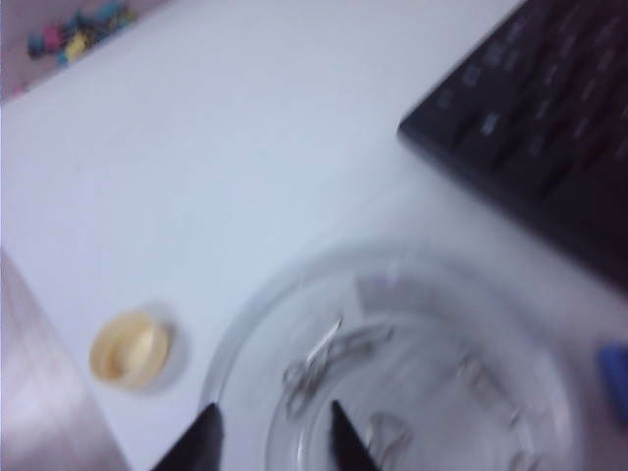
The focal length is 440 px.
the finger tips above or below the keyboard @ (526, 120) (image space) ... below
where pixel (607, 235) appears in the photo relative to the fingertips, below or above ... above
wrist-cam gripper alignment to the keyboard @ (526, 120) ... right by 10.3 cm, up by 1.8 cm
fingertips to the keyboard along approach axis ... 14.7 cm
